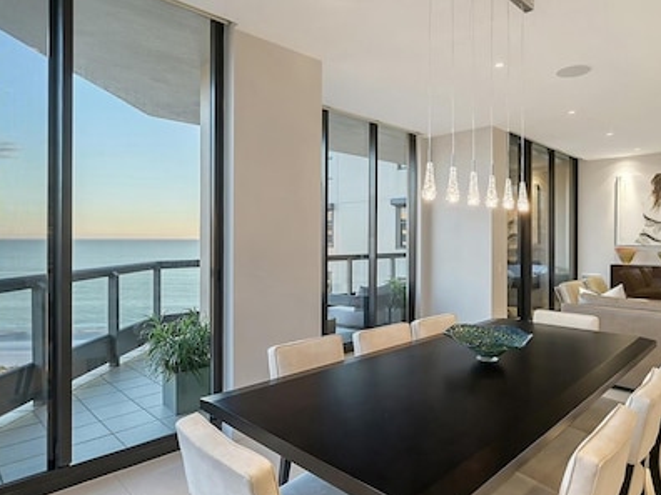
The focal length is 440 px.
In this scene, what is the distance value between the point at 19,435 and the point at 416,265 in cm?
457

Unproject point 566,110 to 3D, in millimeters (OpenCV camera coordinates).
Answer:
(2730, -1574, 4831)

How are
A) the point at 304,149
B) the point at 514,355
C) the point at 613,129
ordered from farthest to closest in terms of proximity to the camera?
the point at 613,129 > the point at 304,149 > the point at 514,355

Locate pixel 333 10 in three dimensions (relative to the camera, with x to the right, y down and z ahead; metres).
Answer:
(0.03, -1.54, 2.88)

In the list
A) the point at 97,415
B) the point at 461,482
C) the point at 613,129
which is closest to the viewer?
the point at 461,482

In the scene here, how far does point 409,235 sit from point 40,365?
175 inches

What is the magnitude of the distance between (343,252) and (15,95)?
337 centimetres

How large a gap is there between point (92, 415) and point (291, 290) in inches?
57.8

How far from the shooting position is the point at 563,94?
14.0 feet

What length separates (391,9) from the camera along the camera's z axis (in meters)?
2.81

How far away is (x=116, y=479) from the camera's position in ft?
8.92

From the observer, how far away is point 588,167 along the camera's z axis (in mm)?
7761

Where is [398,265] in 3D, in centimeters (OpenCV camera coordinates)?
(95, 25, 593)

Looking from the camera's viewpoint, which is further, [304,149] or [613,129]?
[613,129]

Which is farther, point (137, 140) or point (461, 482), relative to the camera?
point (137, 140)

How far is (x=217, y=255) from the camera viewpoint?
320 cm

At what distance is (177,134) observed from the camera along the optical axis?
3.12 metres

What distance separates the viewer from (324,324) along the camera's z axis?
5.06 m

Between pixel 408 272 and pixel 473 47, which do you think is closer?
pixel 473 47

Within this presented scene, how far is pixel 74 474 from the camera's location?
2654mm

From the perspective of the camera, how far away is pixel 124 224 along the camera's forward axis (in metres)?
2.92

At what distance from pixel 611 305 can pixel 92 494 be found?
4200mm

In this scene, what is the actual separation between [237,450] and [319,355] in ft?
3.87
